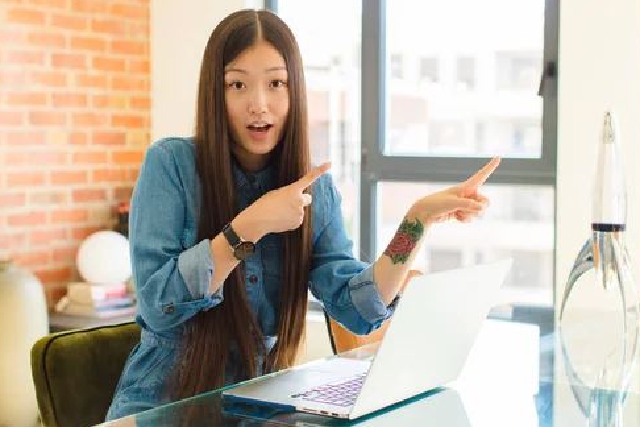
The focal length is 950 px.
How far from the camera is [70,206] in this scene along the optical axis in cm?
417

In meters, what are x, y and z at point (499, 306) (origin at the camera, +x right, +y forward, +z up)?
(0.44, 2.31, -0.23)

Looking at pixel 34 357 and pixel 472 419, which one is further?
pixel 34 357

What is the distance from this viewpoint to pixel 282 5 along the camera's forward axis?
4.38 meters

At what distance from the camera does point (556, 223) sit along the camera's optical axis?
3.48 metres

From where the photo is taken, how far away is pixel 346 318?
189 cm

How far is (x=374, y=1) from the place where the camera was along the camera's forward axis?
13.2ft

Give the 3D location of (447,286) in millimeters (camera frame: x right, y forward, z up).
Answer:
(174, 1295, -100)

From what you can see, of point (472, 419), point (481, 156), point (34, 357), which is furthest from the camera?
point (481, 156)

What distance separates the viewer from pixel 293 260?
186 centimetres

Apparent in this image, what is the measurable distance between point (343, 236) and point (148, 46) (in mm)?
2831

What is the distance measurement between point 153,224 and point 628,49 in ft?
7.04

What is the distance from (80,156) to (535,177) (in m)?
1.97

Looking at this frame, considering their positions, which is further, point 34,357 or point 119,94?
point 119,94

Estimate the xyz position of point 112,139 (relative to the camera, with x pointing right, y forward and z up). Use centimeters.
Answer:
(-95, 434, 34)

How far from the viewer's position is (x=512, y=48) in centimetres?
379

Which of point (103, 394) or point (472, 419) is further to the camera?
point (103, 394)

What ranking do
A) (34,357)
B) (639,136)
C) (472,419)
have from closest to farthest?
(472,419), (34,357), (639,136)

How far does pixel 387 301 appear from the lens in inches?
72.0

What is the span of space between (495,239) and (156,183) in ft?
8.03

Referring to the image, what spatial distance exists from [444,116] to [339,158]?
53 centimetres

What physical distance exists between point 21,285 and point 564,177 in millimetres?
2102

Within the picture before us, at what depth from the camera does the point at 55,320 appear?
3.94 meters
